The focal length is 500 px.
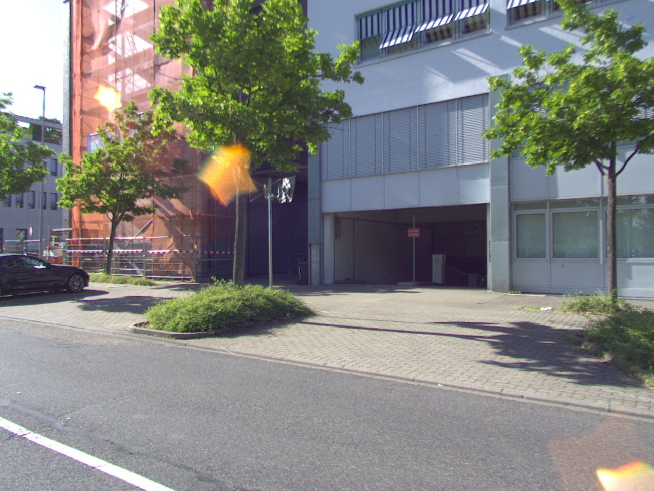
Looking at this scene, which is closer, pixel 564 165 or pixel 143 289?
pixel 564 165

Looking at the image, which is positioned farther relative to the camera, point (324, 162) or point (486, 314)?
point (324, 162)

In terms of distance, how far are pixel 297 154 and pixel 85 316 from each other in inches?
249

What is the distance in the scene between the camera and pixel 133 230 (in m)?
25.9

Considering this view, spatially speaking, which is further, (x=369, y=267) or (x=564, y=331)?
(x=369, y=267)

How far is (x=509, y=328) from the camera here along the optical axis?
380 inches

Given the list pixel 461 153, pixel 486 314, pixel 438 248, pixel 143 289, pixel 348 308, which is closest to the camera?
pixel 486 314

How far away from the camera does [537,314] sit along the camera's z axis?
11.4 metres

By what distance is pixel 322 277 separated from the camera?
780 inches

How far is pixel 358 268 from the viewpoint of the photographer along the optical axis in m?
22.7

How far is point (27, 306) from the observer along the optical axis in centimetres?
1380

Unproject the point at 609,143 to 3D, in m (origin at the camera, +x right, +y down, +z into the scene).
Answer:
(6.24, -2.21, 11.67)

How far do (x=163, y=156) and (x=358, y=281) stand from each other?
994 centimetres

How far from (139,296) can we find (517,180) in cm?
1279

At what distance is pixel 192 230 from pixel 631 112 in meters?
18.2

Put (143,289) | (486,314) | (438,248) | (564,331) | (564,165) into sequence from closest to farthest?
(564,331)
(486,314)
(564,165)
(143,289)
(438,248)

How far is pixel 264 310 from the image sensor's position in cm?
1028

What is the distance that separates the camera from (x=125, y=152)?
64.9ft

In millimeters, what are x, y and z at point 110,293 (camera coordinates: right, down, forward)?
(-7786, 1664, 17504)

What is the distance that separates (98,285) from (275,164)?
12657mm

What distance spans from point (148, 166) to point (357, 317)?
51.4 feet

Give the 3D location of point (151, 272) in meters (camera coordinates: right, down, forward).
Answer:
(-9.08, 1.34, 25.28)

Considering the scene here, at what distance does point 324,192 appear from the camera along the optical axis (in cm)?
1958
